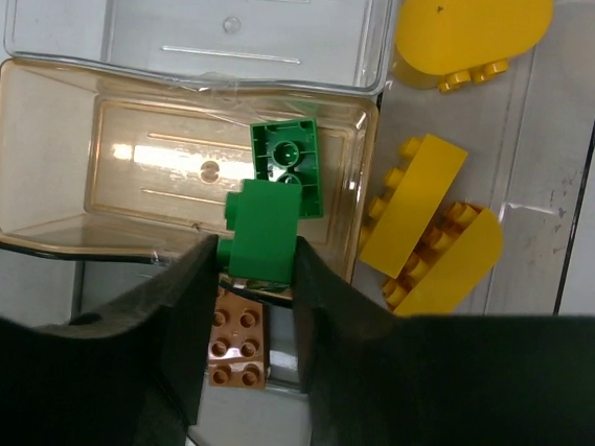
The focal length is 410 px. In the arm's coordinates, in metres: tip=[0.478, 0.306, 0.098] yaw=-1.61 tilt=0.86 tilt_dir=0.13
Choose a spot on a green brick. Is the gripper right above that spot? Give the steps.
Green brick: pixel (262, 230)
Going straight down, the gripper lands at: (253, 245)
Error right in the picture ≈ 0.008 m
Error up in the picture ≈ 0.008 m
Picture right, in the arm's axes = (cos(yaw), sin(yaw)) = (cos(-1.61), sin(-1.61)) = (-0.039, -0.999)
Picture up, in the arm's axes = (-sin(yaw), cos(yaw)) = (0.999, -0.039)
Move = error right · picture right + error up · picture up = 0.008 · (-0.039, -0.999) + 0.008 · (0.999, -0.039) = (0.008, -0.008) m
New position = tip + move = (0.478, 0.306) + (0.008, -0.008) = (0.486, 0.298) m
Distance to move = √(0.008² + (-0.008)²) = 0.011 m
Lined up (within 0.02 m)? 0.011 < 0.02, so yes
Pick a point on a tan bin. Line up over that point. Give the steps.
Tan bin: pixel (84, 175)
Going straight down, the gripper lands at: (253, 245)
Error right in the picture ≈ -0.116 m
Error up in the picture ≈ 0.025 m
Picture right, in the arm's axes = (cos(yaw), sin(yaw)) = (cos(-1.61), sin(-1.61)) = (-0.039, -0.999)
Picture up, in the arm's axes = (-sin(yaw), cos(yaw)) = (0.999, -0.039)
Move = error right · picture right + error up · picture up = -0.116 · (-0.039, -0.999) + 0.025 · (0.999, -0.039) = (0.029, 0.115) m
New position = tip + move = (0.478, 0.306) + (0.029, 0.115) = (0.507, 0.421) m
Distance to move = √(0.029² + 0.115²) = 0.119 m
Lined up before moving (within 0.02 m)? 0.119 ≥ 0.02, so no
